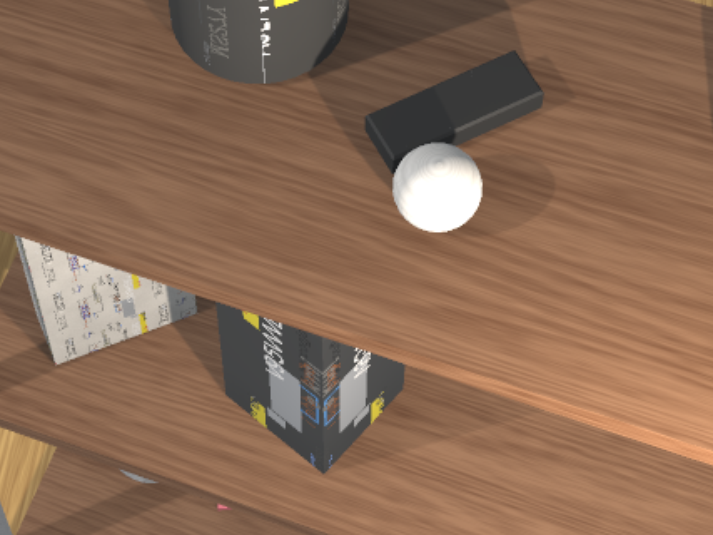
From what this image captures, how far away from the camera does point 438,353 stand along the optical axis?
35.38 inches

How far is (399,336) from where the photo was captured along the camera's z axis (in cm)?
90.2

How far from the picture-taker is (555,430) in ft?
3.813

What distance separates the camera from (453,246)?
3.030 ft

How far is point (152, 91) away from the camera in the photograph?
961mm

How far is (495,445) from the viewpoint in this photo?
3.798 feet

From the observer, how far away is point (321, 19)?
931mm

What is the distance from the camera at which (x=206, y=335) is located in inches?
46.76
